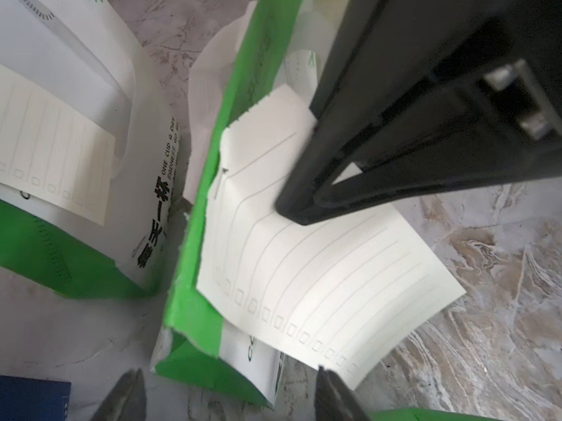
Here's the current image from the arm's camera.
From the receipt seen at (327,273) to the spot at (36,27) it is 24.1 cm.
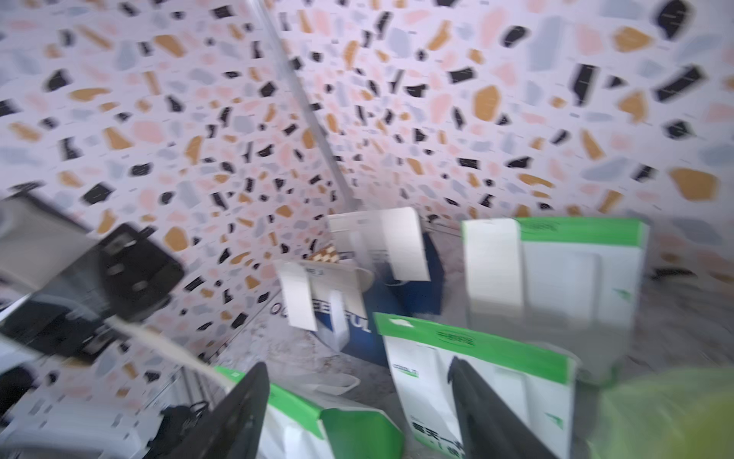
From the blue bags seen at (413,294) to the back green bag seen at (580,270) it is 28.5 cm.
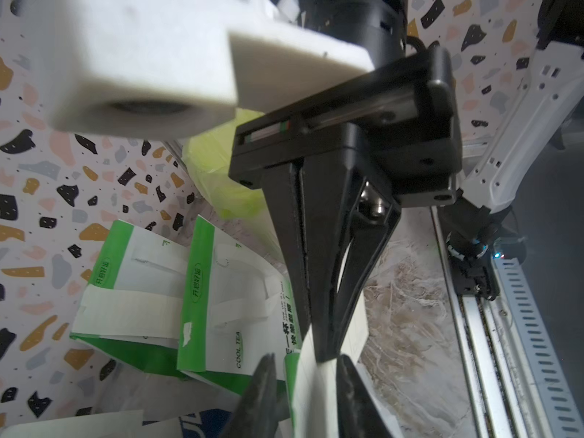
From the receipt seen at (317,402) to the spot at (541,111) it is 38.9 cm.
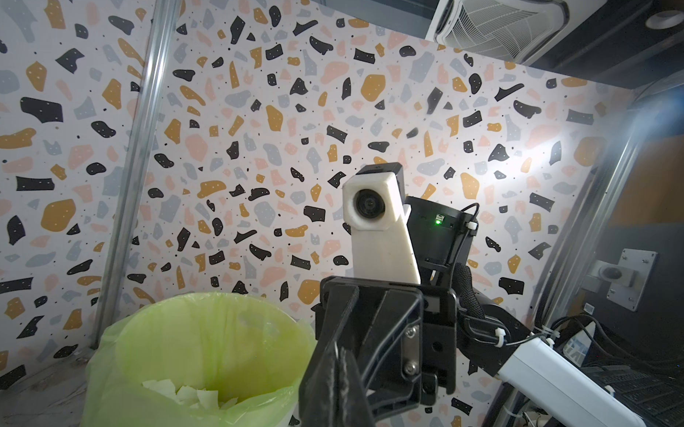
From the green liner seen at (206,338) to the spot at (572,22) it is 276.8 cm.
